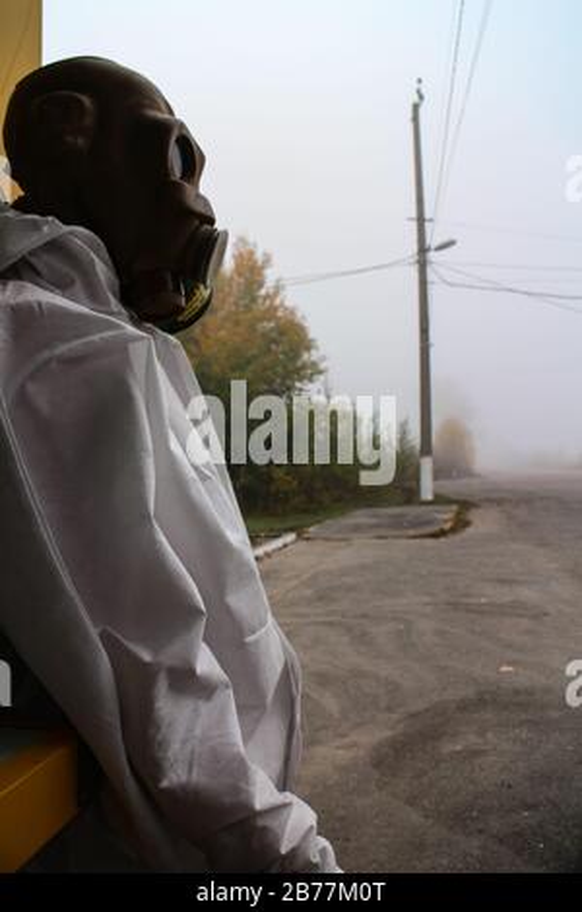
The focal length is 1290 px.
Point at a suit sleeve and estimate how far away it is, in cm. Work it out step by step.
Location: (154, 600)
Opposite edges: (61, 352), (251, 868)
Size in pixels = √((251 - 61)² + (868 - 352)²) = 550 px
Physical size ≈ 53.9 cm
Distance = focal length × physical size / size in pixels = 1290 × 53.9 / 550 = 126.4 cm
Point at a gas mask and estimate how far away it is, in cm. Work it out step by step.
Location: (171, 233)
Opposite edges: (171, 332), (173, 119)
Size in pixels = √((173 - 171)² + (332 - 119)²) = 213 px
Physical size ≈ 22.5 cm
Distance = focal length × physical size / size in pixels = 1290 × 22.5 / 213 = 136.3 cm
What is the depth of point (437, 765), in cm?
191.7
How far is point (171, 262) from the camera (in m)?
1.36
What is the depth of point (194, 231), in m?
1.36
